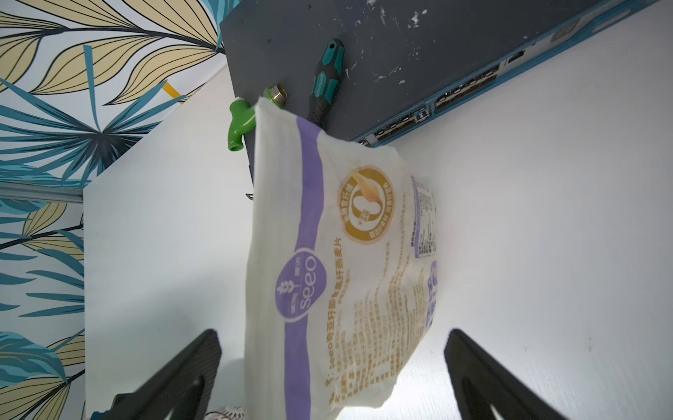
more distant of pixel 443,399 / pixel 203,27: Pixel 203,27.
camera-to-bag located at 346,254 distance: 12.9 cm.
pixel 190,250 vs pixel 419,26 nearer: Pixel 419,26.
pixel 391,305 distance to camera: 15.8 cm.
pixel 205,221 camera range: 42.4 cm.
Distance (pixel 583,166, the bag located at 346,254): 23.2 cm.
